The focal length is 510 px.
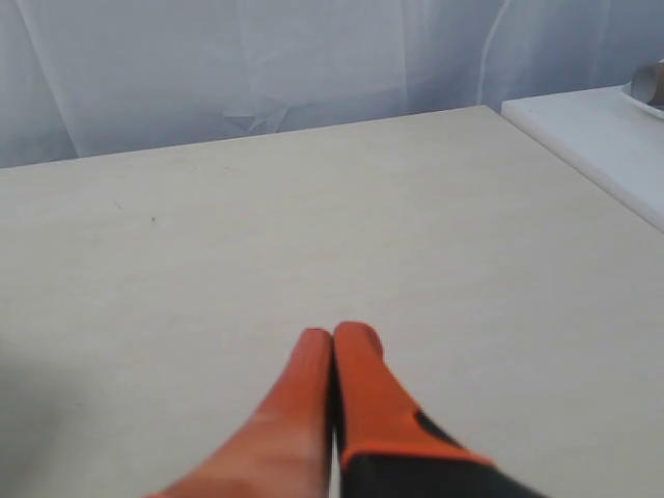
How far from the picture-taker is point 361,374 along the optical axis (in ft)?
0.303

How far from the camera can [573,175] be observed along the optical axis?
0.544 meters

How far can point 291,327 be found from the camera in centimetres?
37.9

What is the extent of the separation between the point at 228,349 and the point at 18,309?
187 mm

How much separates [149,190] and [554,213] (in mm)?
423

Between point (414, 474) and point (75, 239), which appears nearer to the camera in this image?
point (414, 474)

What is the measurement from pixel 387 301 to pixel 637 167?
12.29 inches

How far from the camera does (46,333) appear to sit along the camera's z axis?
391 mm

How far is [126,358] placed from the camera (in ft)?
1.196

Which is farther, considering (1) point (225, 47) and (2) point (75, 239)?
(1) point (225, 47)

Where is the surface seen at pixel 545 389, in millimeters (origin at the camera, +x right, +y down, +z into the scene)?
(134, 101, 322)

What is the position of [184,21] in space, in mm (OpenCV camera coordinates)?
(-183, -259, 645)

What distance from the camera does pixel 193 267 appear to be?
45.0 centimetres

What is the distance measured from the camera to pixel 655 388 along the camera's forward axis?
12.50 inches

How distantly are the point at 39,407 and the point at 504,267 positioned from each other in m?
0.354

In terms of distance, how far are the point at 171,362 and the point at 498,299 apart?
0.803ft

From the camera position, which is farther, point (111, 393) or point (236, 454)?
point (111, 393)

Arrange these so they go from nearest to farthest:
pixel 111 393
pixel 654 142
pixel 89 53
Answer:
pixel 111 393 < pixel 654 142 < pixel 89 53

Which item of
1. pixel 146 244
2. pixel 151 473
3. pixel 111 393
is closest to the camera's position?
pixel 151 473

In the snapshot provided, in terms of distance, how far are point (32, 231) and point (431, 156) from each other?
435 mm

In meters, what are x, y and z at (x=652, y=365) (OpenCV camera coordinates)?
(0.207, 0.088, 0.332)

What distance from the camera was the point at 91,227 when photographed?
51.4 cm

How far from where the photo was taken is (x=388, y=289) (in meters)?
0.408
